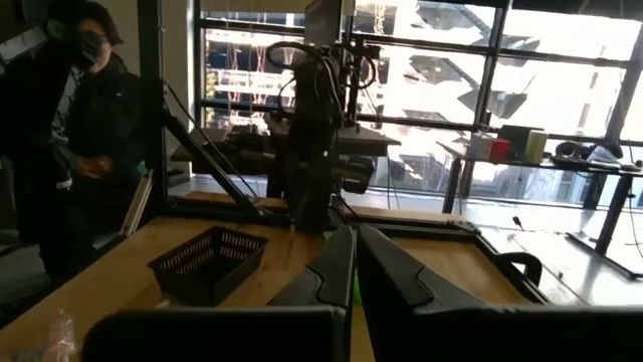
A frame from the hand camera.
How much distance separates the camera from the spot at pixel [516, 175]? Answer in feet. Format: JSON
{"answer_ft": 11.3}
In this picture, how far from the camera is the spot at pixel [255, 145]? Answer in feet. Format: JSON
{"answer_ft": 3.7}
From where this photo was taken, how far away is the spot at pixel [566, 29]? Answer in feet. Format: JSON
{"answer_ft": 10.4}
Is the distance from the camera to the spot at pixel [293, 272] greater than the distance to the spot at pixel [252, 42]? Format: JSON
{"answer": false}
